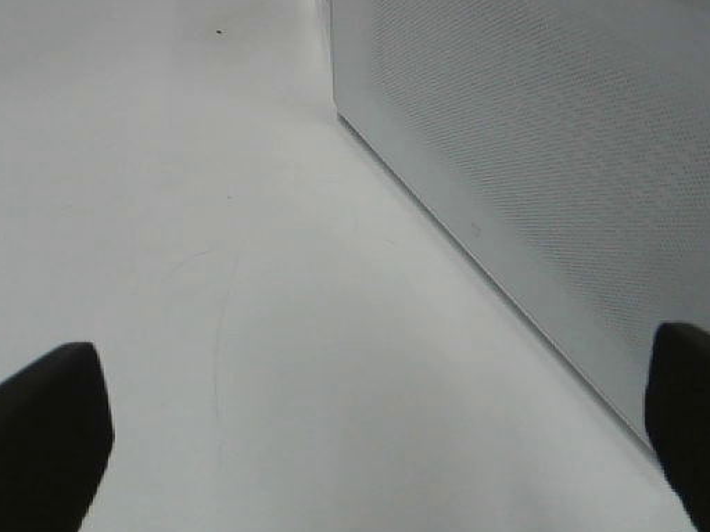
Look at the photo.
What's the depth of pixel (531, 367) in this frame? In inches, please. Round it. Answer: 16 inches
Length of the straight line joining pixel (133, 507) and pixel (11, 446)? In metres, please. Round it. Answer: 0.29 metres
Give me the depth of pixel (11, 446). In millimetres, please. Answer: 95 millimetres
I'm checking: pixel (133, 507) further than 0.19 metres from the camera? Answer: yes
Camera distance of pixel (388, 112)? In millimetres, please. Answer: 463 millimetres
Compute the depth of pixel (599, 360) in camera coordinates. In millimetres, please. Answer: 381 millimetres
